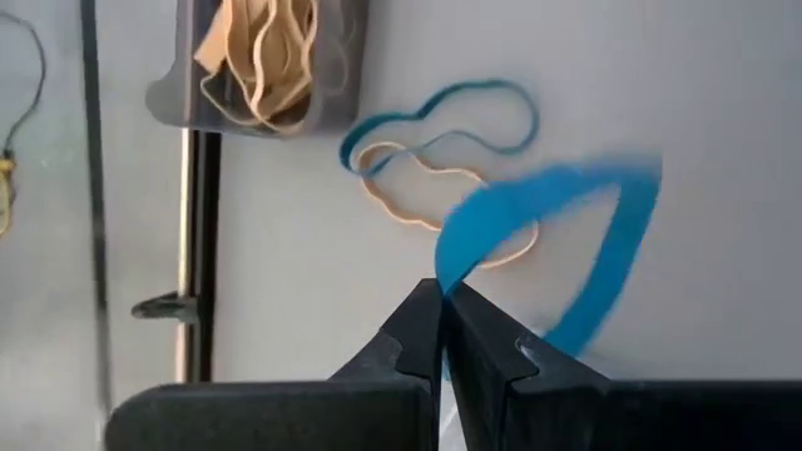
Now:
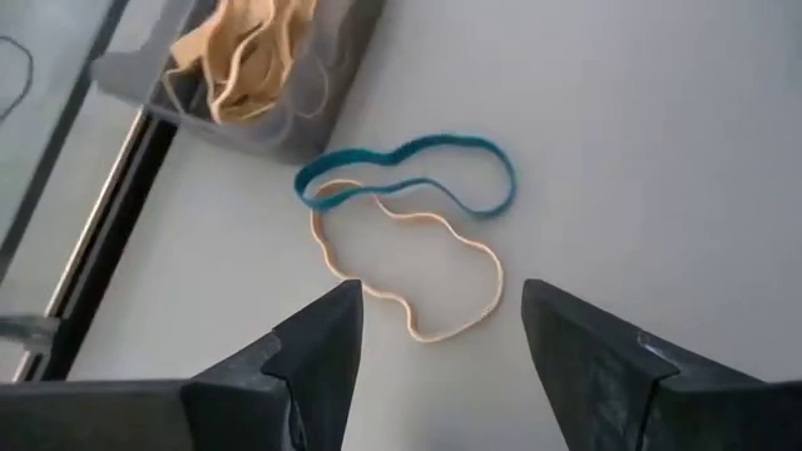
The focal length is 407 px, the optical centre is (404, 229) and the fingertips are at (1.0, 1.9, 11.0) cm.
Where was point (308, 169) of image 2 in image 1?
[348, 140]
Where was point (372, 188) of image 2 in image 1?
[409, 149]
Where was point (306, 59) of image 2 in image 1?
[319, 39]
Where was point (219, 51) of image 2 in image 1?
[239, 48]
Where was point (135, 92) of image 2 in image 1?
[178, 116]
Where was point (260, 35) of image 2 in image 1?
[271, 24]
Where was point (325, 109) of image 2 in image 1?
[348, 81]
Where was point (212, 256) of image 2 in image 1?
[290, 228]
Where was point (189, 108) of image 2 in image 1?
[225, 100]
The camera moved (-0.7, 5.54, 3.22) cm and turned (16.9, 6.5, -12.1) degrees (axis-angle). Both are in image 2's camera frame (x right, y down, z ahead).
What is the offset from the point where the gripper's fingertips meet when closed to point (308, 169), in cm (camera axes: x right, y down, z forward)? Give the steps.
In image 1: (348, 140)
Lens distortion: small
With the camera's turn undone = (348, 140) rotated by (-16.9, -6.5, 12.1) degrees = (309, 246)
Disparity in y = 246 − 169 = 77 px
Pixels from centre = 246 − 229 = 17 px
Depth = (focal length × move down − pixels from centre × move ahead) / disparity = (407 × 5.54 − 17 × 3.22) / 77 = (2254.78 − 54.74) / 77 = 2200.04 / 77 = 28.6 cm
Right of the camera = (x − centre x) × depth / focal length = (308 − 404) × 28.6 / 407 = -6.7 cm
Down from the camera = (y − centre y) × depth / focal length = (169 − 229) × 28.6 / 407 = -4.2 cm
From the fingertips = (right, down, depth) − fingertips = (-6.7, -4.2, 28.6) − (1.0, 1.9, 11.0) = (-7.7, -6.1, 17.6) cm
Would the fingertips close on that exact spot? no
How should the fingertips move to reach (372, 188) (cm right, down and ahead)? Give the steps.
In image 1: (409, 149)
Lens distortion: small
With the camera's turn undone = (409, 149) rotated by (-16.9, -6.5, 12.1) degrees = (367, 267)
Disparity in y = 267 − 188 = 79 px
Pixels from centre = 267 − 229 = 38 px
Depth = (focal length × move down − pixels from centre × move ahead) / disparity = (407 × 5.54 − 38 × 3.22) / 79 = (2254.78 − 122.36) / 79 = 2132.42 / 79 = 27.0 cm
Right of the camera = (x − centre x) × depth / focal length = (372 − 404) × 27.0 / 407 = -2.1 cm
Down from the camera = (y − centre y) × depth / focal length = (188 − 229) × 27.0 / 407 = -2.7 cm
From the fingertips = (right, down, depth) − fingertips = (-2.1, -2.7, 27.0) − (1.0, 1.9, 11.0) = (-3.1, -4.6, 16.0) cm
Would the fingertips close on that exact spot? no
